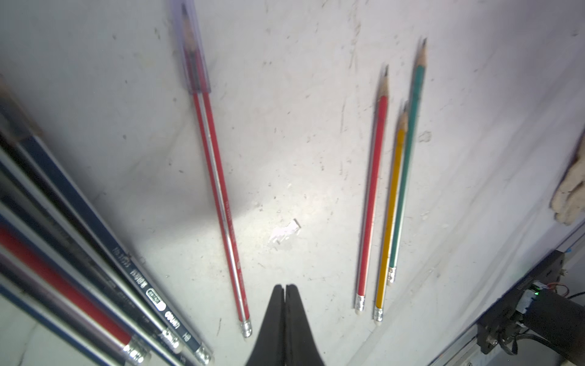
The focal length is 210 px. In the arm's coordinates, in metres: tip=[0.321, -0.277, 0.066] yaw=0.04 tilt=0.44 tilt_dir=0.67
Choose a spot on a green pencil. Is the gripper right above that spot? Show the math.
Green pencil: at (421, 59)
Spot straight below the gripper: (263, 246)
Gap right in the image ≈ 0.118 m
Gap up in the image ≈ 0.117 m
Image right, in the arm's axes = (cos(yaw), sin(yaw)) = (cos(0.04), sin(0.04)) = (0.999, 0.040)
Image up, in the arm's axes = (-sin(yaw), cos(yaw)) = (-0.040, 0.999)
Move = gap right × image right + gap up × image up = 0.118 × (0.999, 0.040) + 0.117 × (-0.040, 0.999) = (0.113, 0.122) m
Goal = tip + move = (0.321, -0.277) + (0.113, 0.122) = (0.434, -0.155) m
Distance to move = √(0.113² + 0.122²) = 0.166 m
Lined up (within 0.02 m)? 0.166 ≥ 0.02, so no
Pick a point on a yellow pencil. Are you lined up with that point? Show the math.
Yellow pencil: at (403, 121)
Spot straight below the gripper: (263, 246)
Gap right in the image ≈ 0.107 m
Gap up in the image ≈ 0.077 m
Image right, in the arm's axes = (cos(yaw), sin(yaw)) = (cos(0.04), sin(0.04)) = (0.999, 0.040)
Image up, in the arm's axes = (-sin(yaw), cos(yaw)) = (-0.040, 0.999)
Move = gap right × image right + gap up × image up = 0.107 × (0.999, 0.040) + 0.077 × (-0.040, 0.999) = (0.104, 0.081) m
Goal = tip + move = (0.321, -0.277) + (0.104, 0.081) = (0.425, -0.196) m
Distance to move = √(0.104² + 0.081²) = 0.132 m
Lined up (within 0.02 m)? 0.132 ≥ 0.02, so no
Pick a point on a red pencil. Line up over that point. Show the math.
Red pencil: at (382, 93)
Spot straight below the gripper: (263, 246)
Gap right in the image ≈ 0.086 m
Gap up in the image ≈ 0.094 m
Image right, in the arm's axes = (cos(yaw), sin(yaw)) = (cos(0.04), sin(0.04)) = (0.999, 0.040)
Image up, in the arm's axes = (-sin(yaw), cos(yaw)) = (-0.040, 0.999)
Move = gap right × image right + gap up × image up = 0.086 × (0.999, 0.040) + 0.094 × (-0.040, 0.999) = (0.082, 0.097) m
Goal = tip + move = (0.321, -0.277) + (0.082, 0.097) = (0.403, -0.180) m
Distance to move = √(0.082² + 0.097²) = 0.127 m
Lined up before the move (within 0.02 m)? 0.127 ≥ 0.02, so no
